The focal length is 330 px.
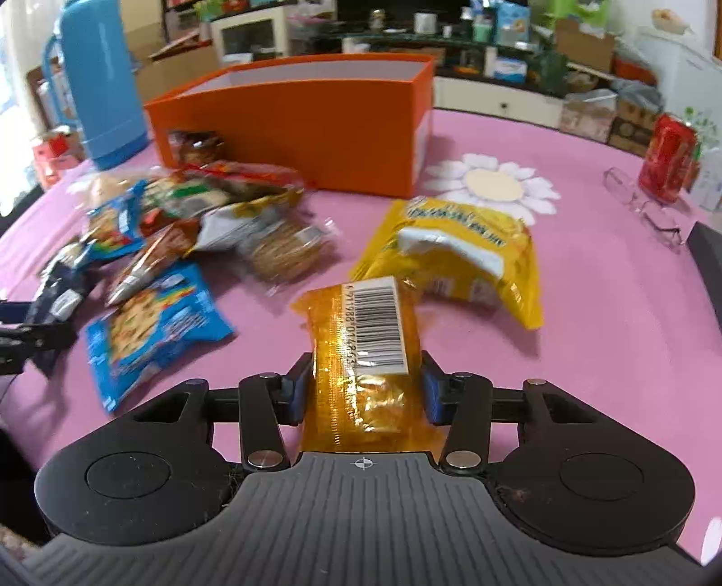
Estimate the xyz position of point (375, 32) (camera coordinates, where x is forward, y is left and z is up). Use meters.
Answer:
(1.305, -0.033, 1.213)

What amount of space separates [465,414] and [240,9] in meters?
2.079

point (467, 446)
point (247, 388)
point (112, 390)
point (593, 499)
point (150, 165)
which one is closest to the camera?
point (593, 499)

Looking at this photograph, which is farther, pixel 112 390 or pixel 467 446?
pixel 112 390

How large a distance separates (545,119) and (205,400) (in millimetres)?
1656

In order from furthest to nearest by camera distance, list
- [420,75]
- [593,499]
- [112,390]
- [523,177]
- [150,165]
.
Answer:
[150,165] → [523,177] → [420,75] → [112,390] → [593,499]

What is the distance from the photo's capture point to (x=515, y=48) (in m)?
1.127

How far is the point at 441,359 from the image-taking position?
0.570 feet

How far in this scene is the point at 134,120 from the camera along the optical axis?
0.416 m

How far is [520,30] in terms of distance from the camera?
1.096 meters

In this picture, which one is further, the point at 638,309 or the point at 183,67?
the point at 183,67

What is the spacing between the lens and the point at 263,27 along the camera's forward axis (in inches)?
53.42

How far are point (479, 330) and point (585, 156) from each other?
369 millimetres

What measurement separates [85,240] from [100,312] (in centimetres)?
5.8

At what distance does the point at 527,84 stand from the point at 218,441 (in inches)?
63.89

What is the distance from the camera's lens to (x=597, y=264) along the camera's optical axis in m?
0.224

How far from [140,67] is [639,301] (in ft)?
6.393

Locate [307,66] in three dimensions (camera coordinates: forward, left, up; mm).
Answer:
(358, 76, 274)

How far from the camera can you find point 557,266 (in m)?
0.222

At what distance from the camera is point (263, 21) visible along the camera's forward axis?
4.345ft

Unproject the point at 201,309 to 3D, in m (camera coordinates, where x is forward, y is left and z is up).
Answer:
(0.185, 0.100, -0.016)

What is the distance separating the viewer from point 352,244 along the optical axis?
24.3cm
